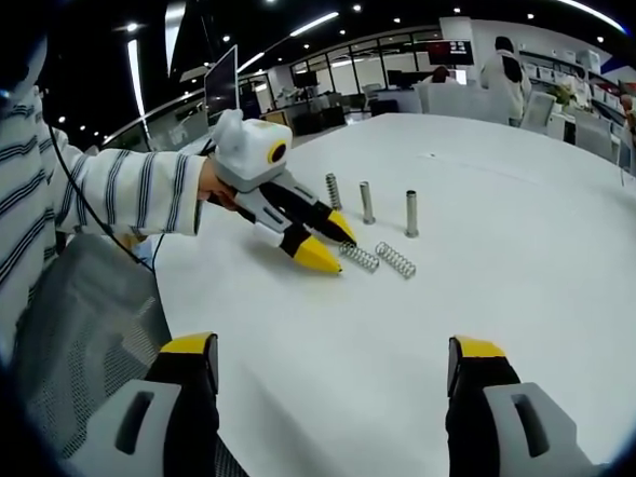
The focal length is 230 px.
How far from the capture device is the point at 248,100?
4.93 meters

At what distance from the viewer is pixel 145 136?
4153 millimetres

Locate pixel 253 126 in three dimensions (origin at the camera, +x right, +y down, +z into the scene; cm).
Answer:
(-6.5, -11.1, 20.2)

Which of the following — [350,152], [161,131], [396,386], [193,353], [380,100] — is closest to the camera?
[193,353]

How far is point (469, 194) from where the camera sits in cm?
30.3

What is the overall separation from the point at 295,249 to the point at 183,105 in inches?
257.90

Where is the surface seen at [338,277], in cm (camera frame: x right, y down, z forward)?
(2.2, 4.2, 24.1)

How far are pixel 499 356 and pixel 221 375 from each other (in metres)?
0.21

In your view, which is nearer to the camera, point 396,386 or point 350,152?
point 396,386

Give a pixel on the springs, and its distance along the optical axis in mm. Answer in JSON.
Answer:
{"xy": [357, 257], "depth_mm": 253}

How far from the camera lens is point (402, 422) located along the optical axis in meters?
0.11

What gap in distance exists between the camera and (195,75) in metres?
3.60

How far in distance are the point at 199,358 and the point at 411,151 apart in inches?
22.50

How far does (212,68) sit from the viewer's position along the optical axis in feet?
1.86

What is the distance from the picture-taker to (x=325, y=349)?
178 millimetres

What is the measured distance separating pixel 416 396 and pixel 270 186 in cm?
25.5

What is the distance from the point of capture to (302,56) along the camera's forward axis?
15.679ft

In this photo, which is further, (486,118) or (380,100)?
(380,100)
